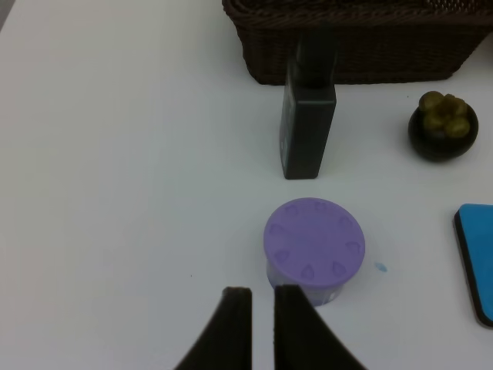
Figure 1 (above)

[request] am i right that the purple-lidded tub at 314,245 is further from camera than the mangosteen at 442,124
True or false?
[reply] false
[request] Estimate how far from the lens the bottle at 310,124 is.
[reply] around 38.4 centimetres
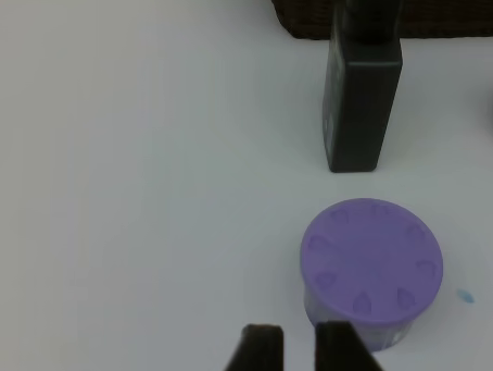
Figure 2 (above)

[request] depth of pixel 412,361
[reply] around 36.8 centimetres
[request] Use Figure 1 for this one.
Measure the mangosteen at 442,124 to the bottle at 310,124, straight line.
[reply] around 13.3 centimetres
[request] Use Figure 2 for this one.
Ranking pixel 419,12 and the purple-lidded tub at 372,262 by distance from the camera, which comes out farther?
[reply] pixel 419,12
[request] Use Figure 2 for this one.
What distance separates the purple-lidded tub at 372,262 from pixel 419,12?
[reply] around 23.2 centimetres
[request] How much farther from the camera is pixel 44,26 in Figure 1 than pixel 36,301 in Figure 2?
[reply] 18.2 centimetres
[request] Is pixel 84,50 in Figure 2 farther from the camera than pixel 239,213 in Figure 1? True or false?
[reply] true
